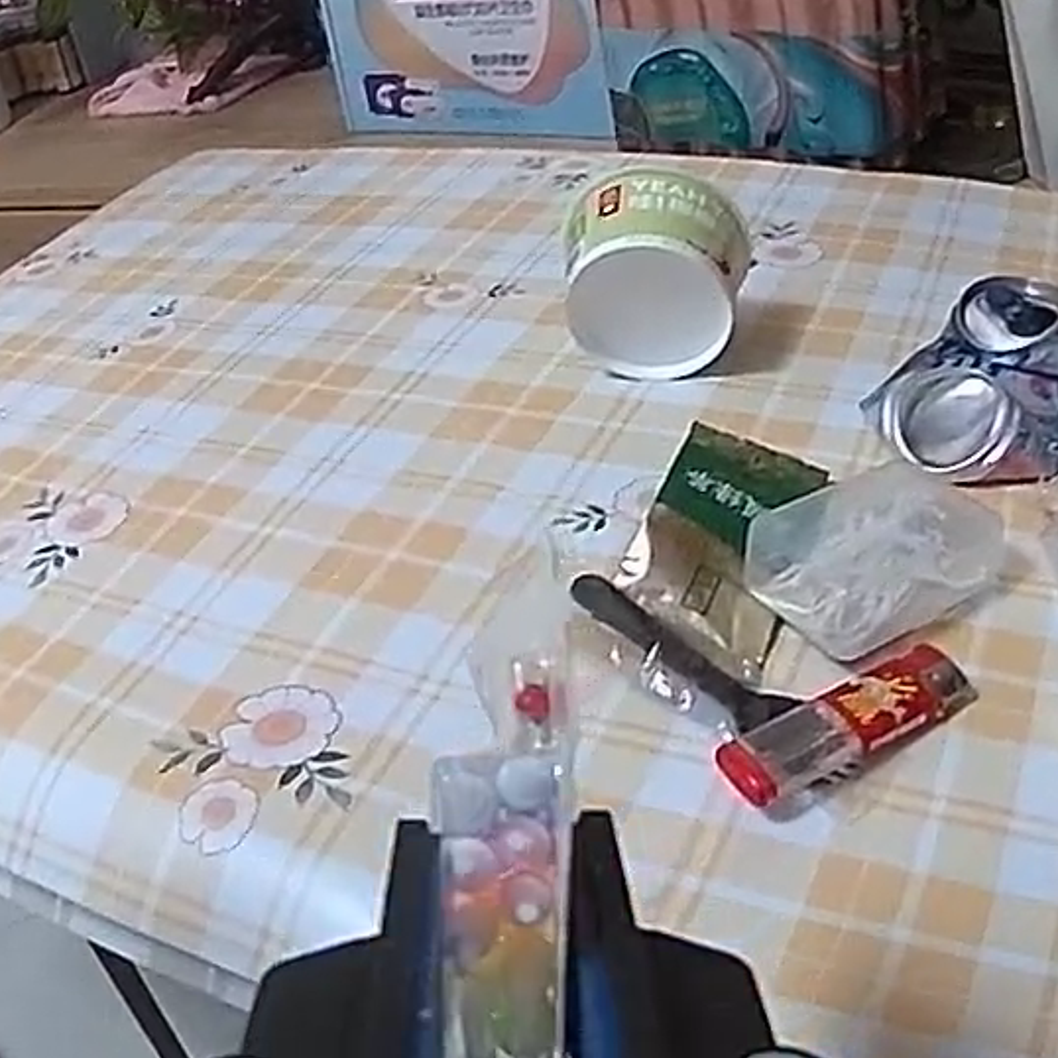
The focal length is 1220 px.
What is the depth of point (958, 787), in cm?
32.6
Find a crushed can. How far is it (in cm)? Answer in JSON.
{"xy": [1003, 396], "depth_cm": 43.5}
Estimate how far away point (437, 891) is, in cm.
10.8
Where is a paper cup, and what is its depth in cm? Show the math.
Pixel: (653, 280)
Endpoints: (658, 168), (658, 378)
Size in pixels = 378 - 168 = 210 px
Actual size ~ 9.1 cm
Depth = focal length * actual size / size in pixels = 1220 * 9.1 / 210 = 52.9 cm
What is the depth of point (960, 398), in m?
0.440
